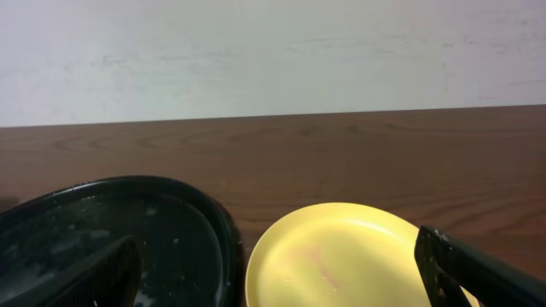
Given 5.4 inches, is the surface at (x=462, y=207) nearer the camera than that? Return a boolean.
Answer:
False
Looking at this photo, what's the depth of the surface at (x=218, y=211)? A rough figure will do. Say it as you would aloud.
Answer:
Fourteen inches.
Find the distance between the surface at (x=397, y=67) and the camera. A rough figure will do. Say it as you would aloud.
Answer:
Twenty-two inches.
